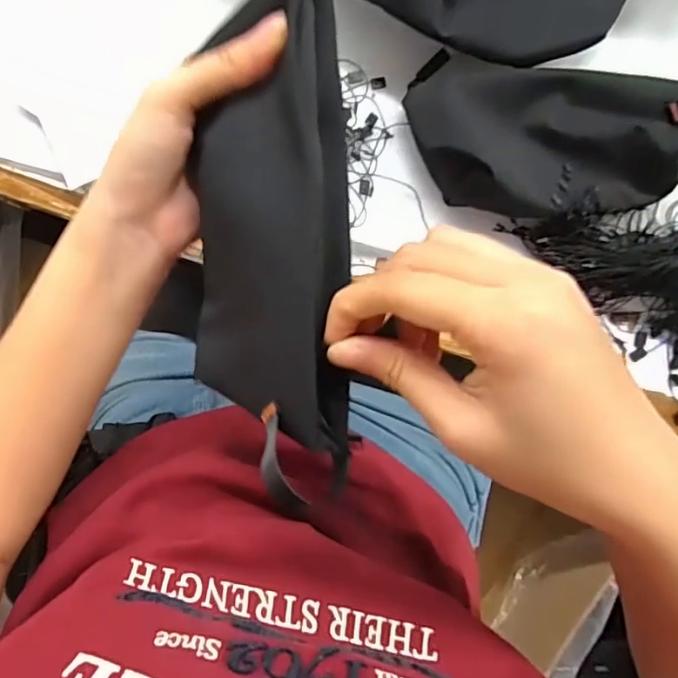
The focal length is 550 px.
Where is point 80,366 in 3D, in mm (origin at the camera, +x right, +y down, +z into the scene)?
(-135, 15, 270)

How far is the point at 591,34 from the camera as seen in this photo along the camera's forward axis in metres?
0.389

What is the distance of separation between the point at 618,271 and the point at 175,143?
31.0cm

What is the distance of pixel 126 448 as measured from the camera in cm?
35.2

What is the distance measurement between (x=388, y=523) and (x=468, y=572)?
0.105 metres

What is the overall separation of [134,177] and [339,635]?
0.791 feet

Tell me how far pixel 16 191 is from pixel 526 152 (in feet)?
1.198

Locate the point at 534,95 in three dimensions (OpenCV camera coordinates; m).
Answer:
(0.127, -0.164, 0.402)

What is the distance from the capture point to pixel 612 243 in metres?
0.419

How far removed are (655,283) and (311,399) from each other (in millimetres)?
292

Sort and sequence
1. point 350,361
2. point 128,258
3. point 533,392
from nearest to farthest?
1. point 533,392
2. point 350,361
3. point 128,258

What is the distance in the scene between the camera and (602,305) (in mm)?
431

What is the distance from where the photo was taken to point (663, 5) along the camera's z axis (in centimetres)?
43.3

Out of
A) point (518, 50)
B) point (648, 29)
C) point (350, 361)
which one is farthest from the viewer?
point (648, 29)

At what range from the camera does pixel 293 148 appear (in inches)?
8.58

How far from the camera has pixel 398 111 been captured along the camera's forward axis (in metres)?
0.405

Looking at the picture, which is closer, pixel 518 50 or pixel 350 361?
pixel 350 361

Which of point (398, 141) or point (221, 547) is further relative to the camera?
point (398, 141)

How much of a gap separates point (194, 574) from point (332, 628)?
0.074m

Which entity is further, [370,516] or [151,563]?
[370,516]

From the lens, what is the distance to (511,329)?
18.4 cm

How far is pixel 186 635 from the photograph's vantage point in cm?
21.1

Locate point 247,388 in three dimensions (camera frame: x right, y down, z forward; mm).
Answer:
(-43, 23, 248)
